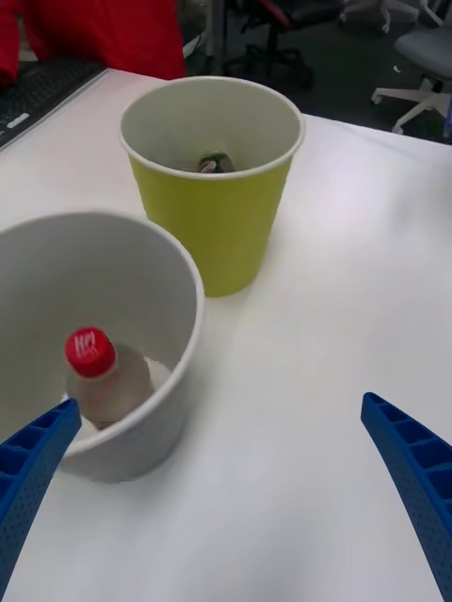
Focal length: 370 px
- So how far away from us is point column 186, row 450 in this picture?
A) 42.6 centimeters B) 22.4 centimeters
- A
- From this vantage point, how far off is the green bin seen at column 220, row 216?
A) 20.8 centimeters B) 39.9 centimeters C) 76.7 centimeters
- B
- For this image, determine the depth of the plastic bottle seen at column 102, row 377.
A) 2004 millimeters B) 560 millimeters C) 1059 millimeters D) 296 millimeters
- D
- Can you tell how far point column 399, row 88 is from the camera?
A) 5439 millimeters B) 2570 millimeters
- B
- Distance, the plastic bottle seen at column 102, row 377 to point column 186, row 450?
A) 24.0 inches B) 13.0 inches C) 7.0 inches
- C
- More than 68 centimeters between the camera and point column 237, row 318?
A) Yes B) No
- B
